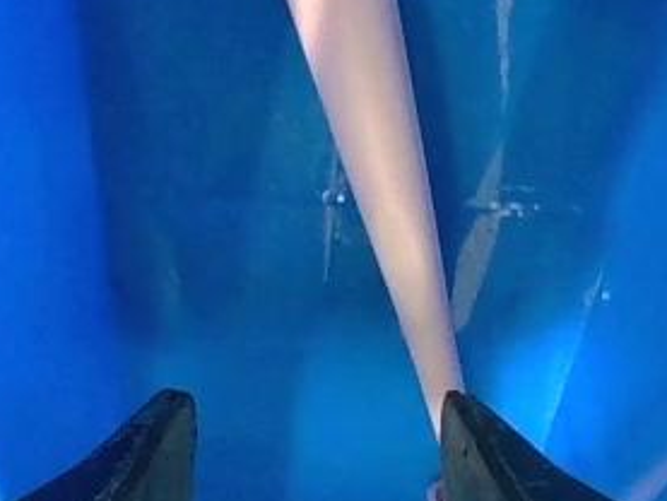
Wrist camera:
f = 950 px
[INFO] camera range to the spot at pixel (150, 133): 13.6cm
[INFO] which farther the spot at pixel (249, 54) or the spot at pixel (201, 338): the spot at pixel (201, 338)
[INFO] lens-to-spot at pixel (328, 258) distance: 15.0cm
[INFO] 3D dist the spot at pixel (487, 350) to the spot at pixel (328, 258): 3.4cm
